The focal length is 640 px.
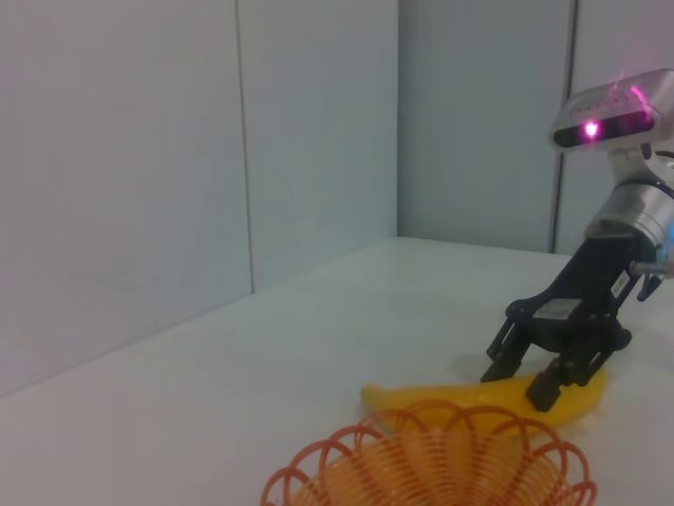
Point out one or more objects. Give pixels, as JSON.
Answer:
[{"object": "banana", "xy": [442, 396]}]

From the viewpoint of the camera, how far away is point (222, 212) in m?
0.66

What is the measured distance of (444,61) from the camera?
0.91 meters

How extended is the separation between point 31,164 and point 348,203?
463mm

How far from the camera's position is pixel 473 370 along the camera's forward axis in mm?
528

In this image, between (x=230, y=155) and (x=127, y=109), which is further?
(x=230, y=155)

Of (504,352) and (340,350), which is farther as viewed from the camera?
(340,350)

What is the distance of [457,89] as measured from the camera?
2.991 feet

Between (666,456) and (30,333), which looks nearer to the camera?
(666,456)

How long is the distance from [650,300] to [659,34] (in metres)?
0.33

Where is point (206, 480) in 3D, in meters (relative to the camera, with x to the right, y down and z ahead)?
(-0.074, 0.134, 0.387)

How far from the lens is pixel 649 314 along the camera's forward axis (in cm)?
64.8

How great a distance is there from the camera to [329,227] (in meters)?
0.84

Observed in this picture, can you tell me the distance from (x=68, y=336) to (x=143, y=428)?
0.14m

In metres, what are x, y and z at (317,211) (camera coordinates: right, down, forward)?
(-0.016, -0.057, 0.813)

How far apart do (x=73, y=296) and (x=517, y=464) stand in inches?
14.70

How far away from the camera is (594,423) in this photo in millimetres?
445

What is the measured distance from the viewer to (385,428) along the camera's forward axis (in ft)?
1.22
